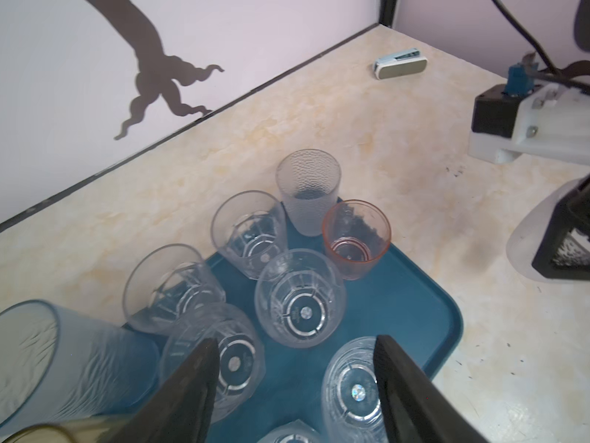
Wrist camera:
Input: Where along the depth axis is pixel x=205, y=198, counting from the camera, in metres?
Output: Pixel x=205, y=198 sits about 0.417 metres away.
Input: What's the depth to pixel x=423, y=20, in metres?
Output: Looks like 0.614 metres.
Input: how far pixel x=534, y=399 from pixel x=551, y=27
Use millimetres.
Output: About 597 millimetres.
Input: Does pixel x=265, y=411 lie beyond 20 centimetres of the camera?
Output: yes
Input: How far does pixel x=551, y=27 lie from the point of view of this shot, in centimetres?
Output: 45.1 centimetres, roughly.
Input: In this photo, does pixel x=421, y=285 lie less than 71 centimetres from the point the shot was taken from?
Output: yes
